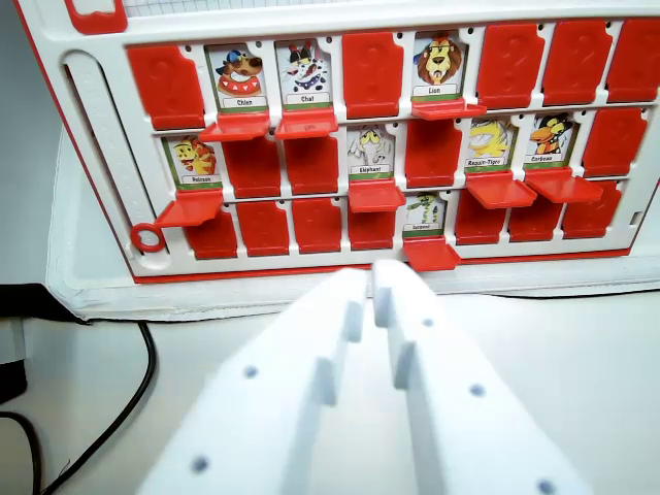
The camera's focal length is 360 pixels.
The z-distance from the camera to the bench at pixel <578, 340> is 227mm.
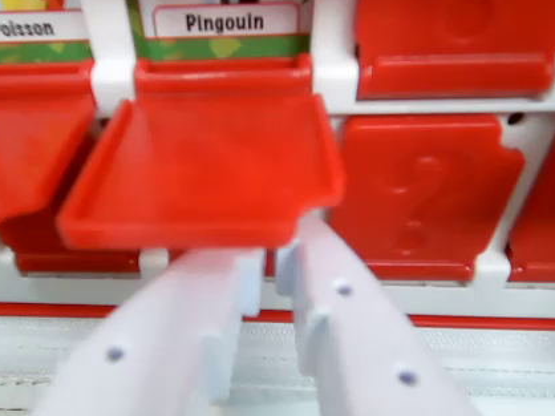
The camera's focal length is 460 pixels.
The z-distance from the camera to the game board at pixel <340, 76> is 65mm.
